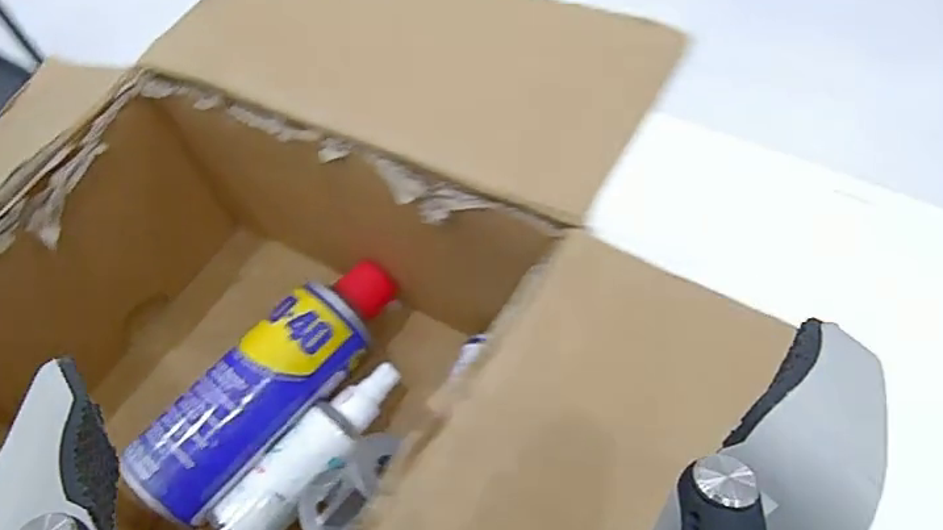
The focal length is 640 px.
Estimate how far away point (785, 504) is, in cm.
8.2
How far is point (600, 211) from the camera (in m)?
0.464
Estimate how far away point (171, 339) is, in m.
0.466
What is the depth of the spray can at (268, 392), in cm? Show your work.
Physical size ≈ 6.0 cm
Edges: (229, 351), (296, 420)
Size in the image = √((296 − 229)² + (420 − 351)²) = 96 px
Distance from the camera = focal length × physical size / size in the image = 640 × 6.0 / 96 = 40.0 cm
